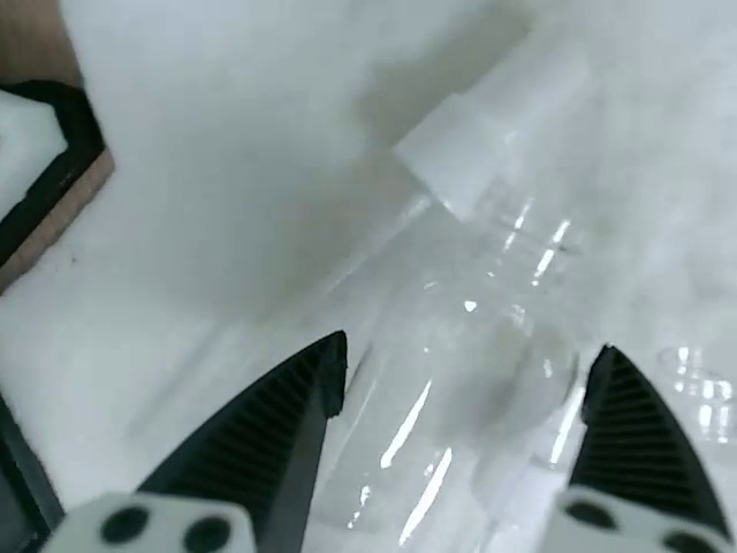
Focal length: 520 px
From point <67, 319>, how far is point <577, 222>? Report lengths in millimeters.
141 millimeters
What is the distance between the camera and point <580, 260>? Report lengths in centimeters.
13.6 centimeters
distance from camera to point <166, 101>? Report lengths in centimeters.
12.7 centimeters
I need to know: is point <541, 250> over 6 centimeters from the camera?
yes
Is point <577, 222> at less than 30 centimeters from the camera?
yes
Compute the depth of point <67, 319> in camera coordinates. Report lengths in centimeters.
14.5 centimeters
